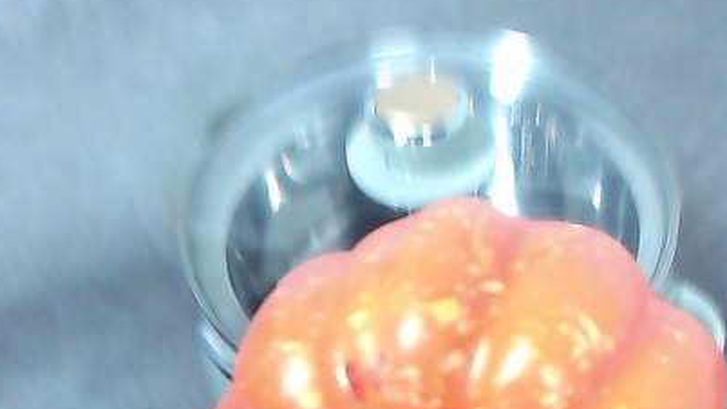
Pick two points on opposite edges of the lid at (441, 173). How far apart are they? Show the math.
Actual size ≈ 24.0 cm
Opposite edges: (187, 213), (648, 141)
Size in the image = sqrt((648 - 187)^2 + (213 - 141)^2) = 467 px
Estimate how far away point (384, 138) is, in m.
0.363
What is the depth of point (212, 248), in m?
0.409
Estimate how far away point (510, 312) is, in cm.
10.5
